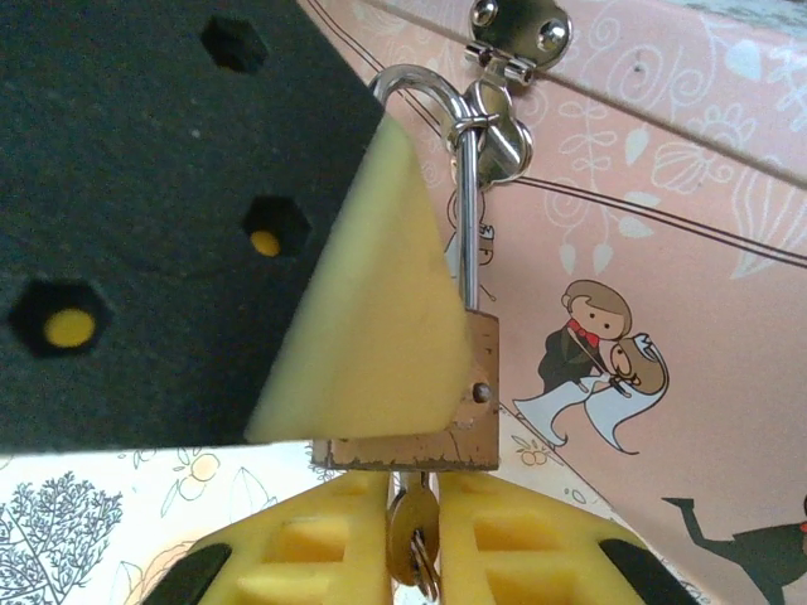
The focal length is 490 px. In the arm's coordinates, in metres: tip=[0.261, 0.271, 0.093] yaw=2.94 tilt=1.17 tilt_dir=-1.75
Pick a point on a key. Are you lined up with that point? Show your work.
Key: at (415, 536)
Going straight down, the gripper lands at: (413, 489)
Error right in the image ≈ 0.000 m
Error up in the image ≈ -0.012 m
Image right, in the arm's axes = (cos(yaw), sin(yaw)) = (cos(2.94), sin(2.94)) = (-0.980, 0.200)
Image up, in the arm's axes = (-sin(yaw), cos(yaw)) = (-0.200, -0.980)
Move = error right × image right + error up × image up = 0.000 × (-0.980, 0.200) + (-0.012) × (-0.200, -0.980) = (0.002, 0.012) m
Target = tip + move = (0.261, 0.271) + (0.002, 0.012) = (0.263, 0.283) m
Length of the move = √(0.002² + 0.012²) = 0.012 m
Lined up (within 0.02 m)? 0.012 < 0.02, so yes
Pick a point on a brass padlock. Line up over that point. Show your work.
Brass padlock: at (478, 380)
Going straight down, the gripper lands at: (413, 489)
Error right in the image ≈ 0.012 m
Error up in the image ≈ 0.007 m
Image right, in the arm's axes = (cos(yaw), sin(yaw)) = (cos(2.94), sin(2.94)) = (-0.980, 0.200)
Image up, in the arm's axes = (-sin(yaw), cos(yaw)) = (-0.200, -0.980)
Move = error right × image right + error up × image up = 0.012 × (-0.980, 0.200) + 0.007 × (-0.200, -0.980) = (-0.013, -0.004) m
Target = tip + move = (0.261, 0.271) + (-0.013, -0.004) = (0.248, 0.267) m
Length of the move = √((-0.013)² + (-0.004)²) = 0.014 m
Lined up before moving (within 0.02 m)? 0.014 < 0.02, so yes
